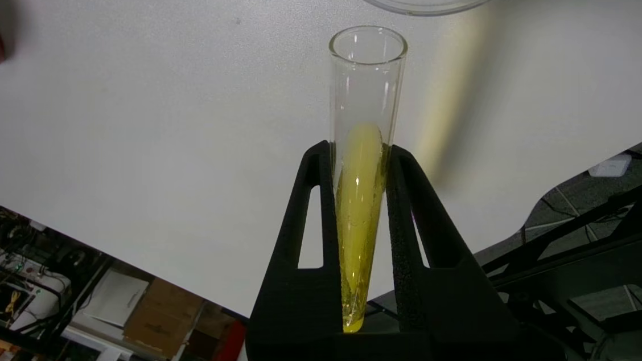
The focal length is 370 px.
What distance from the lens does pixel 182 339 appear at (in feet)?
7.192

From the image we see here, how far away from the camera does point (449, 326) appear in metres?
0.069

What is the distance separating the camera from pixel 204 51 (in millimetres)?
217

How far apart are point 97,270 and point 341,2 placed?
269.0cm

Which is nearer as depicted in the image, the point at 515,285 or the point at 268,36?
the point at 268,36

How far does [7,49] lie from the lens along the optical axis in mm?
258

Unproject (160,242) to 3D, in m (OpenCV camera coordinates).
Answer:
(-0.185, 0.071, 0.428)

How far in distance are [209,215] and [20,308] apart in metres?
2.482

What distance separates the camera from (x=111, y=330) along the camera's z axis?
2.263 meters

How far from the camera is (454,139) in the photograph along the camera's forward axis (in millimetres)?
217

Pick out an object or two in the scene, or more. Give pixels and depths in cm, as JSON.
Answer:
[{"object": "tube", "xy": [360, 193], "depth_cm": 12.2}]

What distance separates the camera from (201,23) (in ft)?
0.669

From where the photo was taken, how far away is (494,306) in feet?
0.238

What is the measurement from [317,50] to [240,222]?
0.658ft

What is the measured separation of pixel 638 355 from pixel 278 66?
1.343 ft

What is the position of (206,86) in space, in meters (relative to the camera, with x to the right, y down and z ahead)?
(-0.074, -0.061, 0.237)

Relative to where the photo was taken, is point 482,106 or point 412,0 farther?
point 482,106

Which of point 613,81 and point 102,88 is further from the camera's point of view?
point 102,88
